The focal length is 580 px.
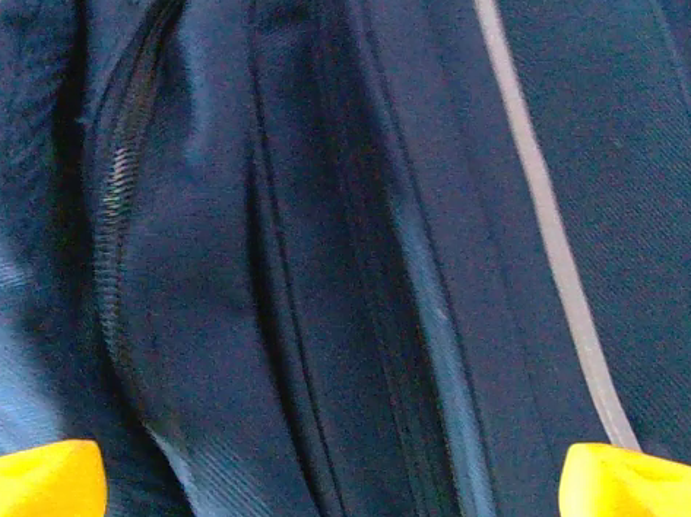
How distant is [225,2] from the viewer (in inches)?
5.33

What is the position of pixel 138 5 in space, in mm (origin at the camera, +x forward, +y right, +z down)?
(129, -48, -58)

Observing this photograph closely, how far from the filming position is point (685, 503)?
72mm

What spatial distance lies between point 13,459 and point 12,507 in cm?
1.5

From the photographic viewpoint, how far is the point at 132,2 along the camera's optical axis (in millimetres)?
129

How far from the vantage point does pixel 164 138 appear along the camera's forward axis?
0.413ft

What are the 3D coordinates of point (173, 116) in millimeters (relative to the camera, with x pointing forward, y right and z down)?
(127, -39, -32)

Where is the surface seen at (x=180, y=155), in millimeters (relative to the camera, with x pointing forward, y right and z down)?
(124, -36, -23)

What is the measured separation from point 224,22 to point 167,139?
1.27 inches

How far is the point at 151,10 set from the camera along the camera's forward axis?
0.425 feet

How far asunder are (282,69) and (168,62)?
0.03 metres

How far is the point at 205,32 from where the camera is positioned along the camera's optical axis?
130 mm

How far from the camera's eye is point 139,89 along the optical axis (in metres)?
0.13

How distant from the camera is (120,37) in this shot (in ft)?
0.41

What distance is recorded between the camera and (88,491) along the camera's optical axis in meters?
0.09
